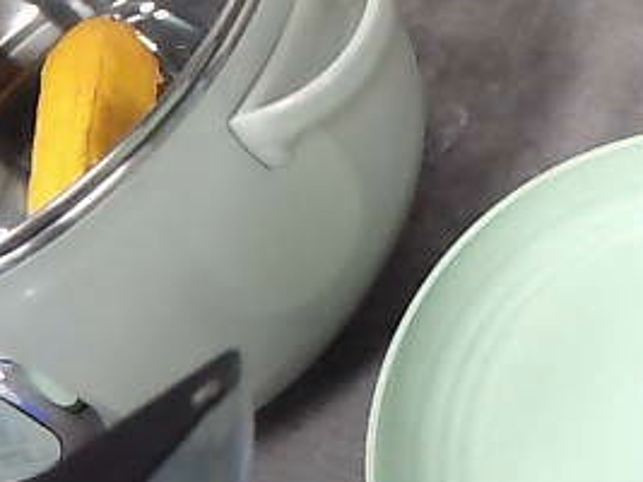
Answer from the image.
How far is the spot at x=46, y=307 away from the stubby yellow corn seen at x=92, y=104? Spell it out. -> twelve centimetres
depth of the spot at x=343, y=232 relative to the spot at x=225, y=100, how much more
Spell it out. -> five centimetres
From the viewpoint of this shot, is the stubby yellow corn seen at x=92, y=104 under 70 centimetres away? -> yes
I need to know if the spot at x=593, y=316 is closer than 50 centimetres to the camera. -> yes
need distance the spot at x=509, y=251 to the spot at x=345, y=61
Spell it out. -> eleven centimetres
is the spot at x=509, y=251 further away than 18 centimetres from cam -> yes
